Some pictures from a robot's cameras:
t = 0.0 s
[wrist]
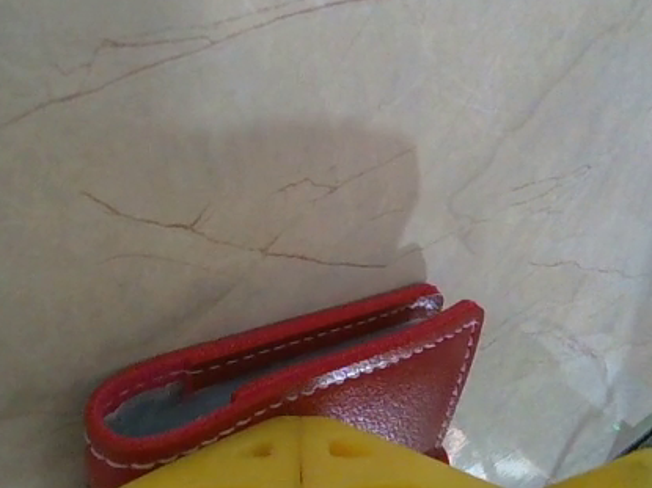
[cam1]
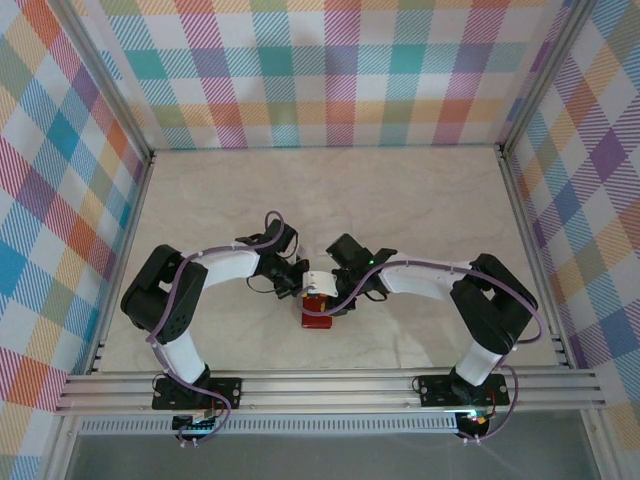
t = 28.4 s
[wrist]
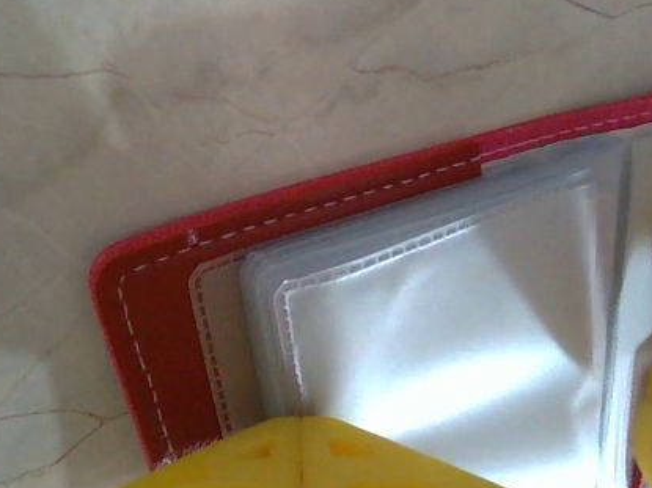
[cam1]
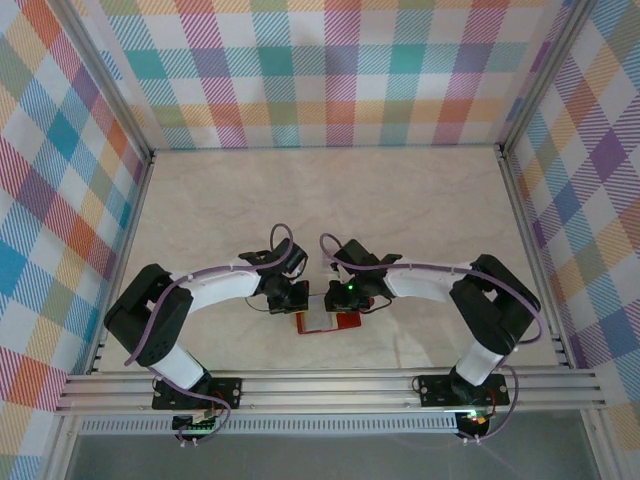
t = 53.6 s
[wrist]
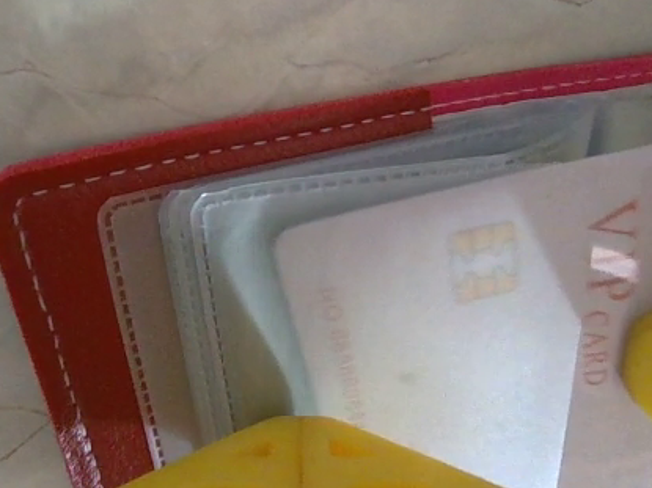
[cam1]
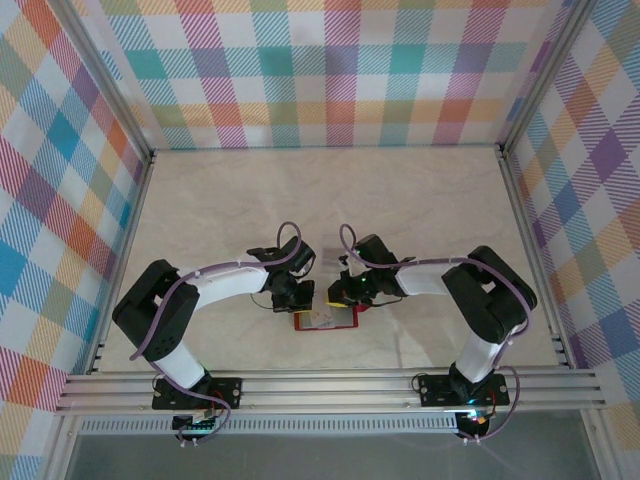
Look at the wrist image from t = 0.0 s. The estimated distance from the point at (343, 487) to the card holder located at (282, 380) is 23 millimeters.
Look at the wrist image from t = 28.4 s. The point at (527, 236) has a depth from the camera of 100 millimeters.
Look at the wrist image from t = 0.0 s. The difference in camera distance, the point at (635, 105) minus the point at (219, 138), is 72 millimeters.
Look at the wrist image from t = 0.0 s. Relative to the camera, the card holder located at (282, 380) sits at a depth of 91 millimeters.
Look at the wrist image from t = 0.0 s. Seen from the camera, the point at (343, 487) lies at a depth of 71 millimeters.
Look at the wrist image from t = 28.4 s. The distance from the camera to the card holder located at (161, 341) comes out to 85 millimeters.
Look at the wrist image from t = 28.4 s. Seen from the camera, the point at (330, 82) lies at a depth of 80 millimeters.
